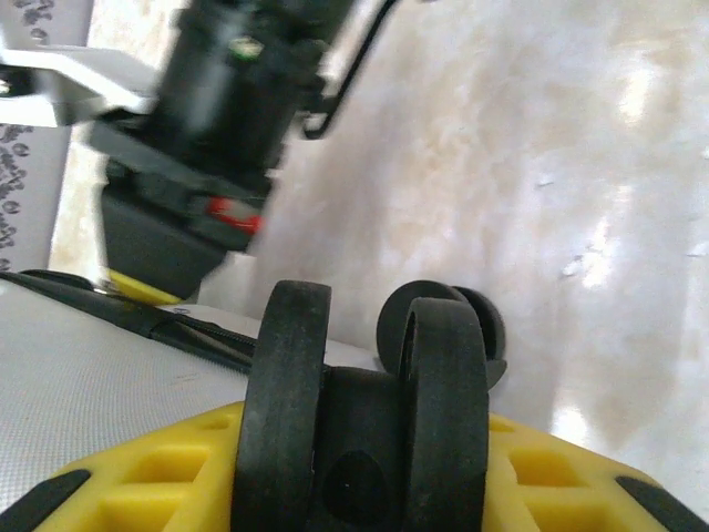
which is deeper pixel column 455, row 45 or pixel column 627, row 469
I think pixel column 455, row 45.

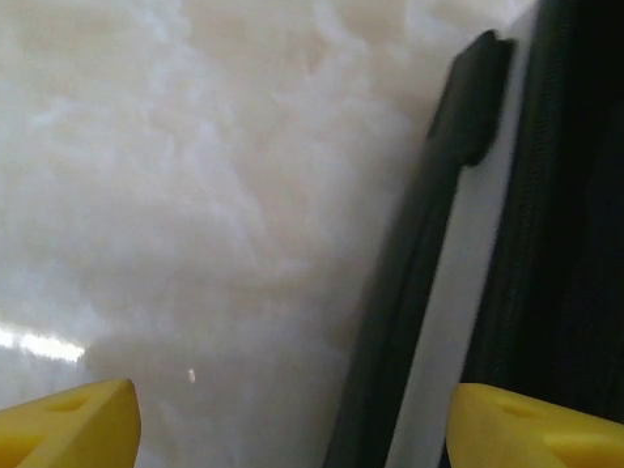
which is deeper pixel column 9, row 399 or pixel column 302, row 388
I think pixel column 302, row 388.

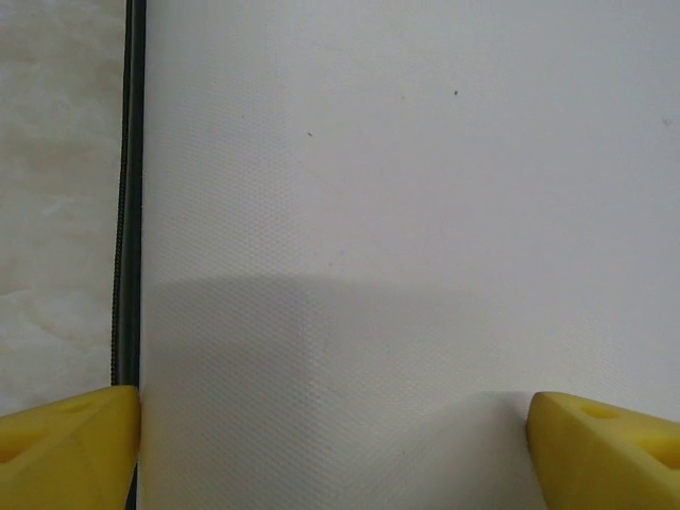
which is deeper pixel column 485, row 58 or pixel column 294, row 351
I think pixel column 485, row 58.

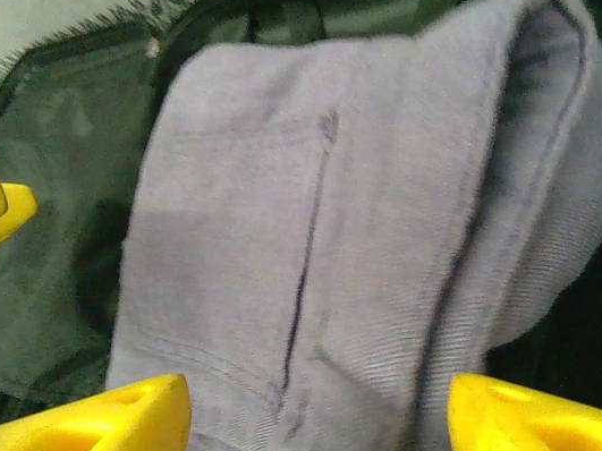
which is deeper pixel column 540, row 180 or pixel column 144, row 255
I think pixel column 144, row 255.

